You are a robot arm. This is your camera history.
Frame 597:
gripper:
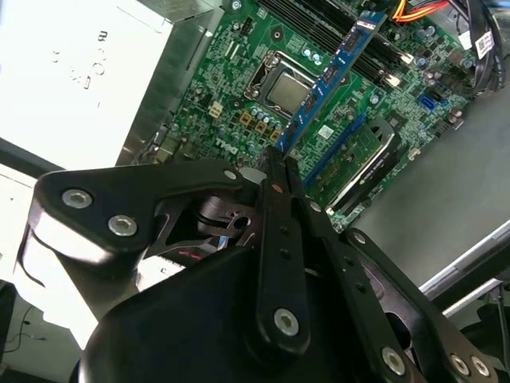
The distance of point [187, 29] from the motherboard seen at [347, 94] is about 17.5 centimetres.
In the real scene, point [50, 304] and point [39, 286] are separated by 0.6 centimetres, point to point.
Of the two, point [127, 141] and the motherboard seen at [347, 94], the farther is the motherboard seen at [347, 94].
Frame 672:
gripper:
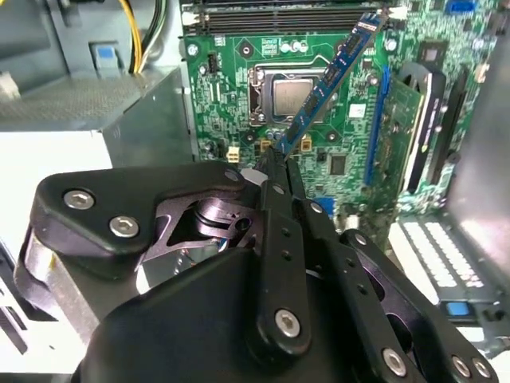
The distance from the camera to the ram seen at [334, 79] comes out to 17.0 centimetres.
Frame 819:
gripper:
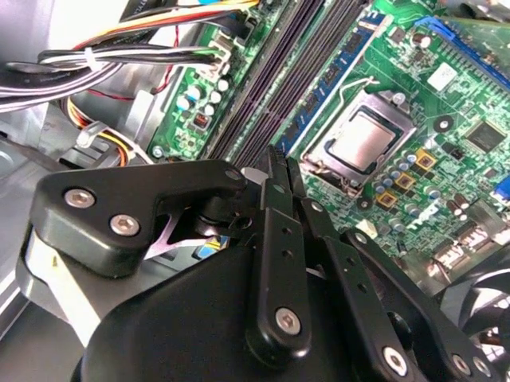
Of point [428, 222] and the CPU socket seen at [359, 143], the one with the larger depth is point [428, 222].
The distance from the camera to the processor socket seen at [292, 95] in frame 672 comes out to 26.4 centimetres.
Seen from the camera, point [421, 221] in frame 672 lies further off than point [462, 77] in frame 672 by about 7.4 centimetres.
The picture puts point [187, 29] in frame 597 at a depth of 19.8 centimetres.
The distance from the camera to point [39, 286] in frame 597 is 8.1 centimetres.
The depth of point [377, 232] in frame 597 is 34.2 centimetres.
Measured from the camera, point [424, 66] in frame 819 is 18.2 centimetres away.
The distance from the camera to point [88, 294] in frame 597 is 6.8 centimetres.
